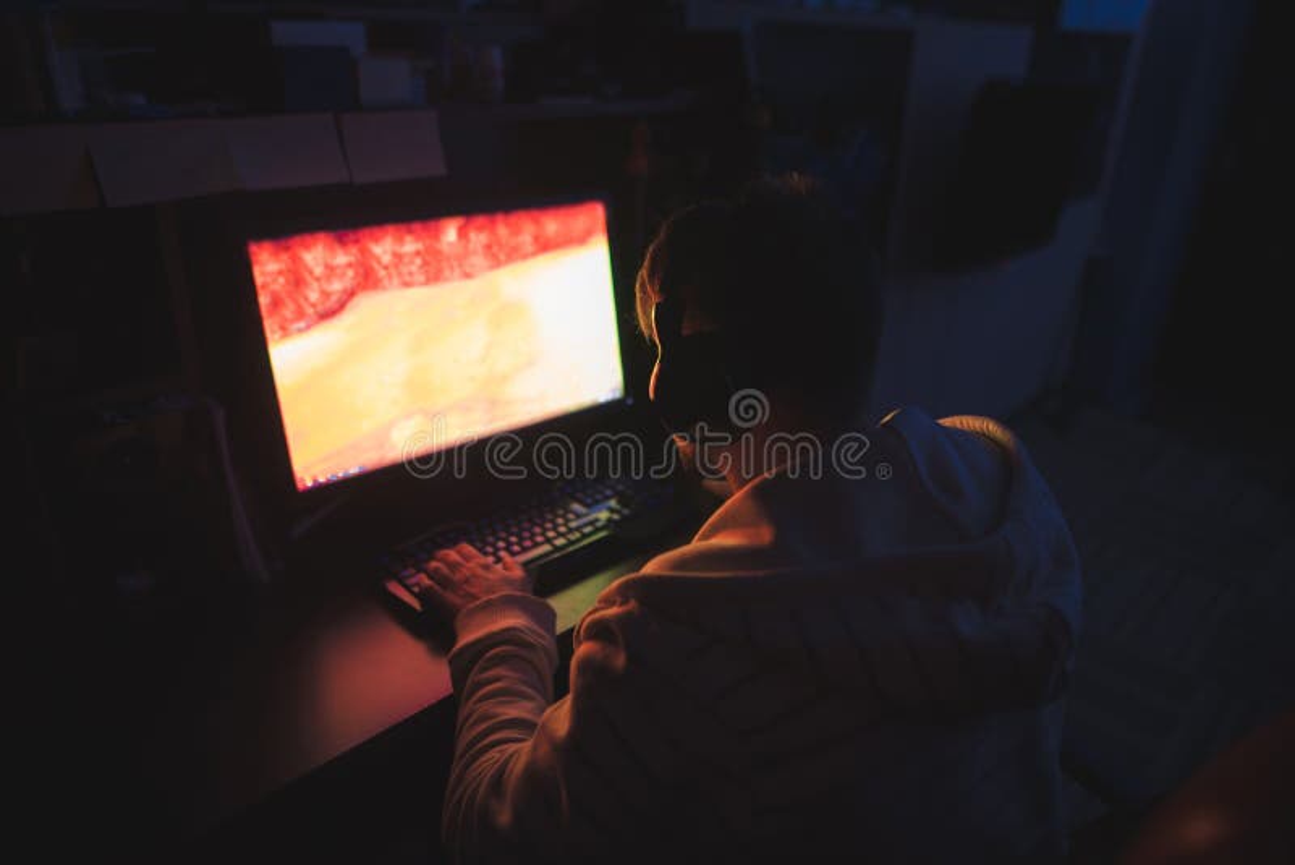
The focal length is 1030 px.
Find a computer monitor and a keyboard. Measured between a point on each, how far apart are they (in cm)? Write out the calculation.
Computer monitor: pixel (434, 332), depth ≈ 131.9 cm
Keyboard: pixel (531, 533), depth ≈ 128.9 cm
Offset across the image ≈ 28.5 cm
Depth offset = 131.9 - 128.9 = 3.0 cm
Total distance = √(offset across the image² + depth offset²) = √(28.5² + 3.0²) = 28.7 cm
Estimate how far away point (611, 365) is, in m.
1.516
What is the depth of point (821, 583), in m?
0.783
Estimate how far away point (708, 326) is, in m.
0.932
